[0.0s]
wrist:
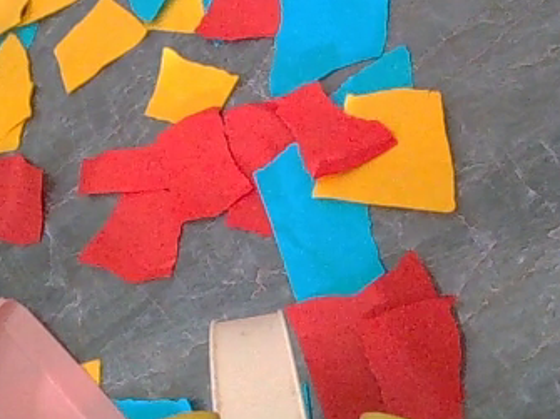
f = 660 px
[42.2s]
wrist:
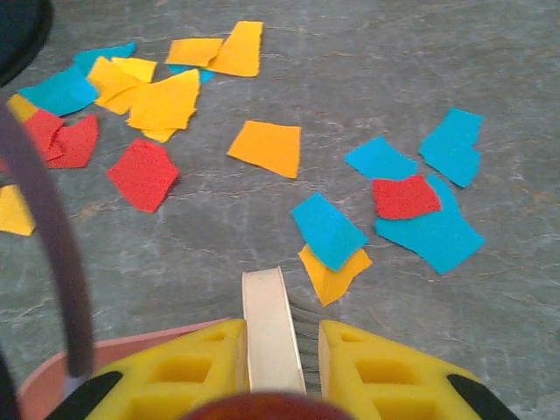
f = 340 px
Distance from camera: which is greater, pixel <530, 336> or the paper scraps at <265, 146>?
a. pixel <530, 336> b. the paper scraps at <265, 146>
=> b. the paper scraps at <265, 146>
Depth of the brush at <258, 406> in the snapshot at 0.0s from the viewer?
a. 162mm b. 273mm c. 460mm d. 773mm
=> a. 162mm
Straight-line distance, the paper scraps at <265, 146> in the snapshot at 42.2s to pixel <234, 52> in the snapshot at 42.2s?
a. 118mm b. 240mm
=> a. 118mm
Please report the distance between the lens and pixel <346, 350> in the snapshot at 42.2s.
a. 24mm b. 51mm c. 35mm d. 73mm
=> d. 73mm
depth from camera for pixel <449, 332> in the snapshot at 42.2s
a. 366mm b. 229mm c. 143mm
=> b. 229mm
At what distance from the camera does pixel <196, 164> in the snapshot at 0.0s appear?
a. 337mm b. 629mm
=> a. 337mm
